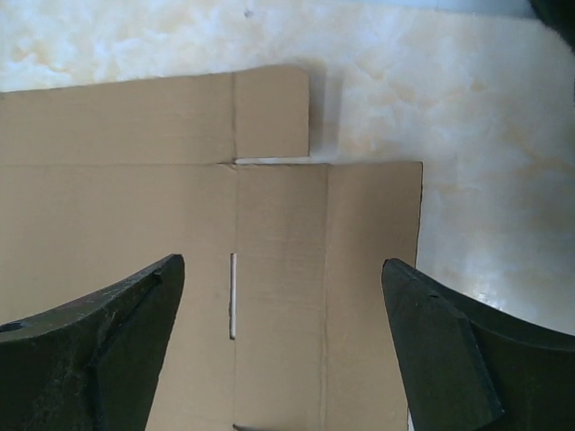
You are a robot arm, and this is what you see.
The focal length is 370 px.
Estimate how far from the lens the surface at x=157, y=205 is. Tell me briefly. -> Roughly 0.262 m.
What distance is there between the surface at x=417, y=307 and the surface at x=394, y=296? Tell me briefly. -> About 0.022 m.
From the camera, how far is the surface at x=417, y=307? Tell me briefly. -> Close to 0.110 m.
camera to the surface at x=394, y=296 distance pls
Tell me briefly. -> It's 0.132 m away.
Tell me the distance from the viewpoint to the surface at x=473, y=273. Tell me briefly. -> About 0.207 m.
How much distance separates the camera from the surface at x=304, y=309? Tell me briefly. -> 0.235 m, roughly.
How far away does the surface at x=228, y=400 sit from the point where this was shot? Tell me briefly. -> Its depth is about 0.251 m.
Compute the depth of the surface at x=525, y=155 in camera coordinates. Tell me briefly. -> The camera is 0.198 m from the surface at x=525, y=155.
